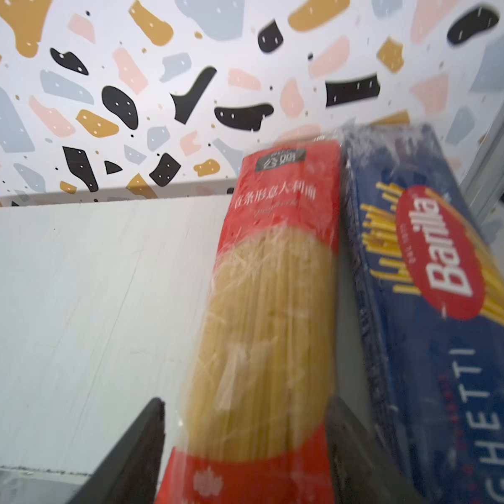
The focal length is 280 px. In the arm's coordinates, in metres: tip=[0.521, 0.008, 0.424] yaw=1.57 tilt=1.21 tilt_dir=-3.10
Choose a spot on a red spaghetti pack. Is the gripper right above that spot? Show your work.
Red spaghetti pack: at (267, 305)
Where the gripper would land: (249, 428)
Gap right in the image: about 0.010 m
Gap up in the image: about 0.051 m
Image right, in the arm's axes = (cos(yaw), sin(yaw)) = (cos(1.57), sin(1.57)) = (0.001, 1.000)
Image up, in the arm's axes = (-sin(yaw), cos(yaw)) = (-1.000, 0.001)
Move = gap right * image right + gap up * image up = 0.010 * (0.001, 1.000) + 0.051 * (-1.000, 0.001) = (-0.051, 0.010) m
Goal = tip + move = (0.521, 0.008) + (-0.051, 0.010) = (0.470, 0.018) m
Length of the move = sqrt((-0.051)^2 + 0.010^2) = 0.052 m
Lined up (within 0.02 m)? 0.052 >= 0.02, so no
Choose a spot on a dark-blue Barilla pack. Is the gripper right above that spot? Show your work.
Dark-blue Barilla pack: at (459, 326)
Where the gripper would land: (249, 428)
Gap right in the image: about 0.088 m
Gap up in the image: about 0.029 m
Image right, in the arm's axes = (cos(yaw), sin(yaw)) = (cos(1.57), sin(1.57)) = (0.001, 1.000)
Image up, in the arm's axes = (-sin(yaw), cos(yaw)) = (-1.000, 0.001)
Move = gap right * image right + gap up * image up = 0.088 * (0.001, 1.000) + 0.029 * (-1.000, 0.001) = (-0.029, 0.088) m
Goal = tip + move = (0.521, 0.008) + (-0.029, 0.088) = (0.492, 0.096) m
Length of the move = sqrt((-0.029)^2 + 0.088^2) = 0.093 m
Lined up (within 0.02 m)? 0.093 >= 0.02, so no
